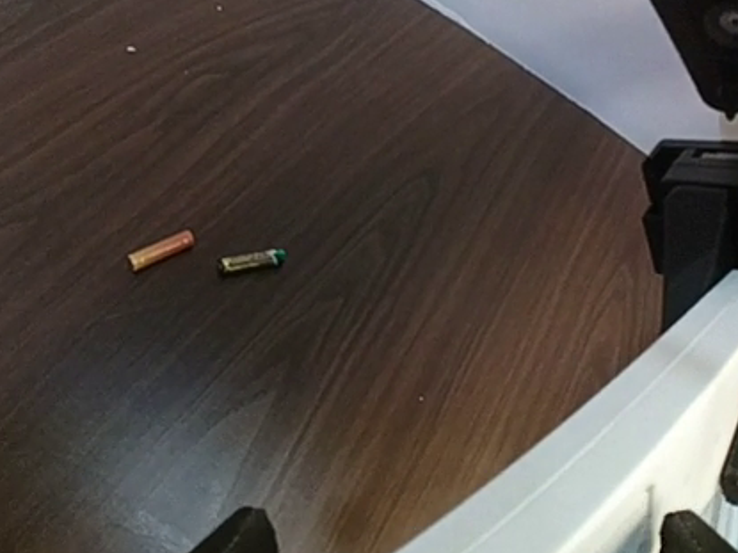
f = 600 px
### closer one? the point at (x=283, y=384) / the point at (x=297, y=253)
point at (x=283, y=384)

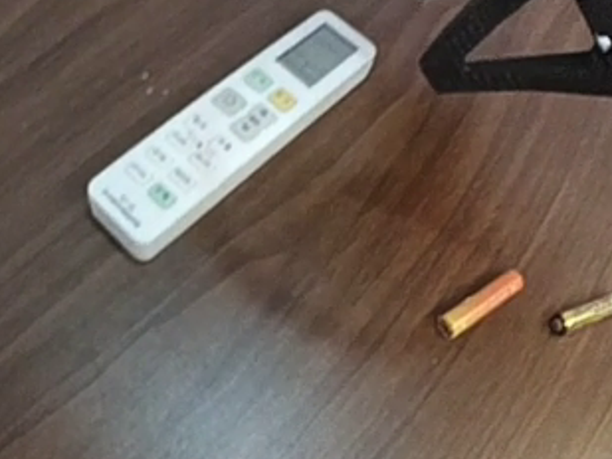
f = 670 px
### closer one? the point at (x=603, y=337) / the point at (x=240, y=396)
point at (x=240, y=396)

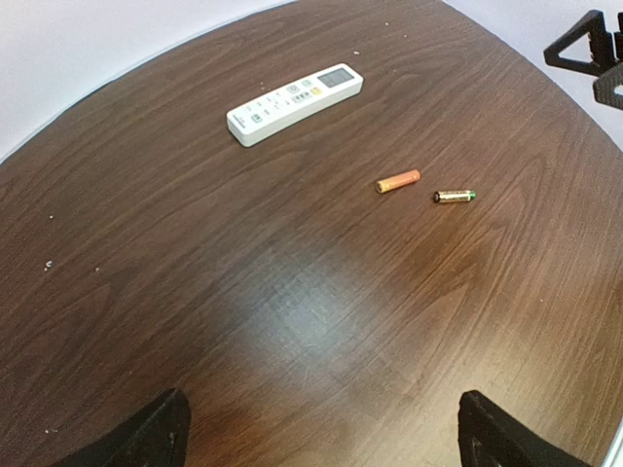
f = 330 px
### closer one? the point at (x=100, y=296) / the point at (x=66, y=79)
point at (x=100, y=296)

